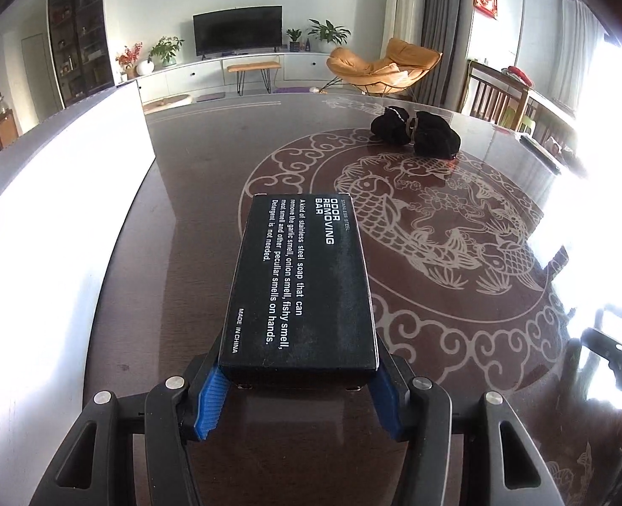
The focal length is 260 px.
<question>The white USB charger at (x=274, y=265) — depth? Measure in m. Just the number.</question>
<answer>White USB charger not visible.</answer>
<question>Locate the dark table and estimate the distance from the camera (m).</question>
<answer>(x=184, y=209), 0.202 m</answer>
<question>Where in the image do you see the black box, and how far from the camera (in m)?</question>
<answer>(x=300, y=281), 0.107 m</answer>
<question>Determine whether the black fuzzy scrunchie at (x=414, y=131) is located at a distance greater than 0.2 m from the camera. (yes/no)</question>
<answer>Yes.</answer>
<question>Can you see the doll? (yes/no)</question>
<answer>No.</answer>
